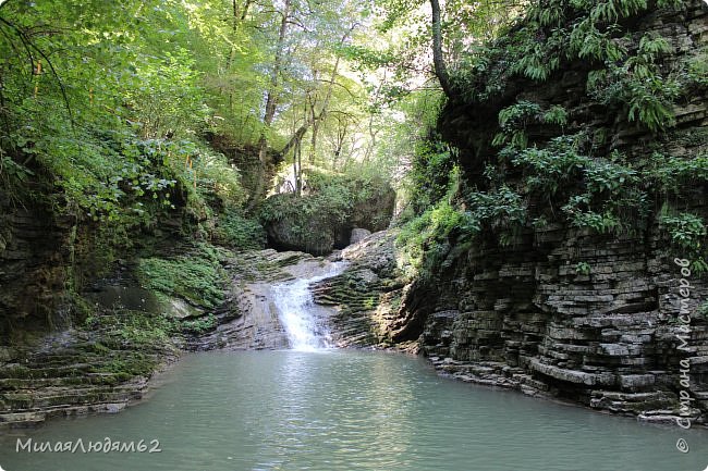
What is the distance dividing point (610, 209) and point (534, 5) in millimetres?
5233

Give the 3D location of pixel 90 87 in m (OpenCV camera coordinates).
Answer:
(-3.52, -1.98, 6.20)

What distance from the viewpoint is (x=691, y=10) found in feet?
27.5

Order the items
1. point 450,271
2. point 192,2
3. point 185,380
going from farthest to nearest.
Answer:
point 192,2, point 450,271, point 185,380

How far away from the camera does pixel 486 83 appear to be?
1093cm

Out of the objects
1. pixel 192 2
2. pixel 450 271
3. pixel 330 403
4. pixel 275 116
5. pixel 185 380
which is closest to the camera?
pixel 330 403

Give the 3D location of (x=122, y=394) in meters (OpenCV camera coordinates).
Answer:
(-3.62, 2.49, 7.26)

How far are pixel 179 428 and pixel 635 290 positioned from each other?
7083 mm

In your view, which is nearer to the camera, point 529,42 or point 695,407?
point 695,407

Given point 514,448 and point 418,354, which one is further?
point 418,354

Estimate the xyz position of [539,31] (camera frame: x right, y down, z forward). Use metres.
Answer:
(4.11, -4.54, 10.28)

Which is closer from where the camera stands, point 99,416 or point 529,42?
point 99,416

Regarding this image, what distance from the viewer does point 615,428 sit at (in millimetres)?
6180

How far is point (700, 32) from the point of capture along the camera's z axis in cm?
820

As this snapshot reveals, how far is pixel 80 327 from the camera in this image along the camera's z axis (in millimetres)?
11406

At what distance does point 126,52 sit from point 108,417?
191 inches

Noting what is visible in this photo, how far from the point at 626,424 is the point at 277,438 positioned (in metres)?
4.69

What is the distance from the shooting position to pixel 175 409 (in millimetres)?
6977

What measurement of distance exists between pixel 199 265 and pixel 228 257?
2796 mm

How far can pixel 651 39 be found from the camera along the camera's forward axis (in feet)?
28.0

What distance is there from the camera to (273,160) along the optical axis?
95.6ft

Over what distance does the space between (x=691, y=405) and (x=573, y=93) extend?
6088 mm

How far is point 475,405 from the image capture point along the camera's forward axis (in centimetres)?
763
